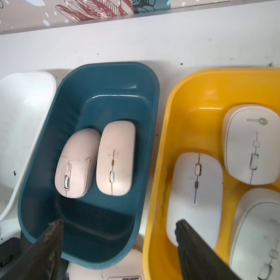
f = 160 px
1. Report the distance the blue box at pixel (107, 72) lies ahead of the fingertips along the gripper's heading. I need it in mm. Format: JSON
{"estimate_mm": 210}
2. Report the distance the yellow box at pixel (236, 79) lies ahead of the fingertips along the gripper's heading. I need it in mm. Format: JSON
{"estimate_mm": 138}
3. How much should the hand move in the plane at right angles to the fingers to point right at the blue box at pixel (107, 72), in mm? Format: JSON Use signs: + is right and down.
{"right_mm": -21, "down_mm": -63}
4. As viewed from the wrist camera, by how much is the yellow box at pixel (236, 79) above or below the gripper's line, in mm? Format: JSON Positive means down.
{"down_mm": -62}
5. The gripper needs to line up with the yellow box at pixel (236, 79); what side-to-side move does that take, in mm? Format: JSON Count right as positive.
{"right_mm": 140}
